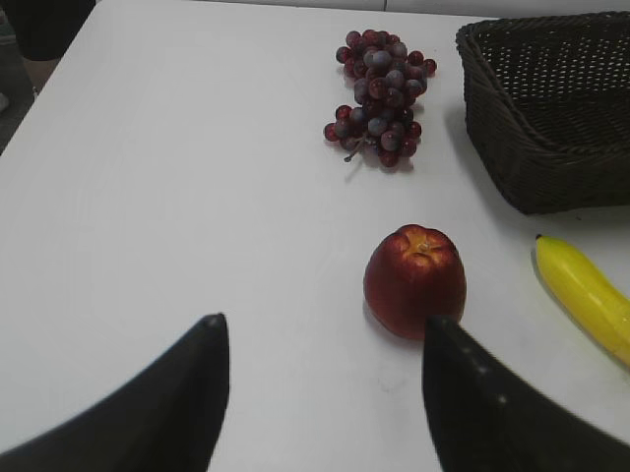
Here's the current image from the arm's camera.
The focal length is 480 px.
For this image, determine the depth of point (x=598, y=332). In cm, please. Round it. Write numbers in words.
Thirty-six centimetres.

What's the depth of point (x=404, y=85) in this frame? In cm, please. Round it. Write numbers in words.
Forty-six centimetres.

If I'm looking through this camera, how far away is point (x=486, y=257)? In cm, please. Round it. Write numbers in words.
Forty-one centimetres.

Where along the depth axis is point (x=628, y=118), counting from the camera? In cm, please. Round it. Write numbers in words.
Fifty-one centimetres.

So how far away from us is point (x=353, y=293) in this picture? In cm, please. Round it. Write numbers in words.
Thirty-eight centimetres.

